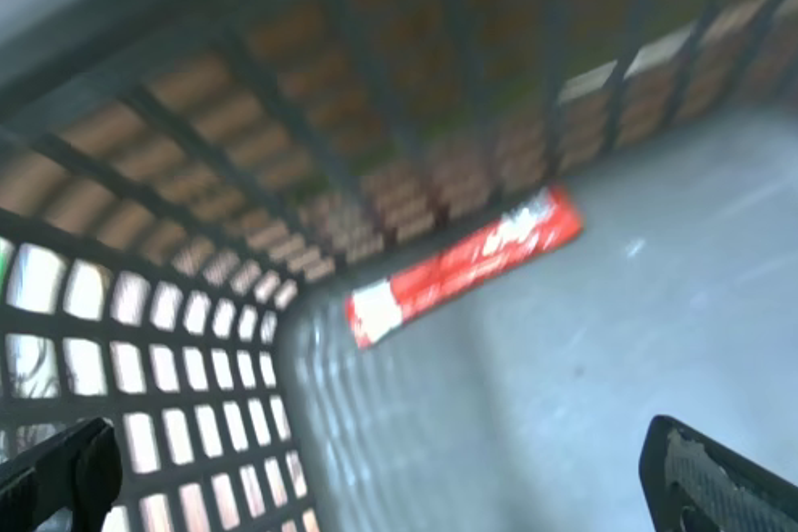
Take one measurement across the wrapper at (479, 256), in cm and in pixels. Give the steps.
Physical size: about 15.9 cm
Endpoints: (350, 326), (572, 207)
Size in the image = sqrt((572 - 350)^2 + (326 - 207)^2) = 252 px
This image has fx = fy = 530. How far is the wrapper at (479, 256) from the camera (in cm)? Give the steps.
Distance = focal length * physical size / size in the image = 530 * 15.9 / 252 = 33.4 cm
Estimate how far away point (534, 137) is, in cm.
26.3
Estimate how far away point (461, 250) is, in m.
0.331
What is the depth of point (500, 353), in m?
0.319
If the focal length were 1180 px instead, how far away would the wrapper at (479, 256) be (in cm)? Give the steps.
Distance = focal length * physical size / size in the image = 1180 * 15.9 / 252 = 74.5 cm
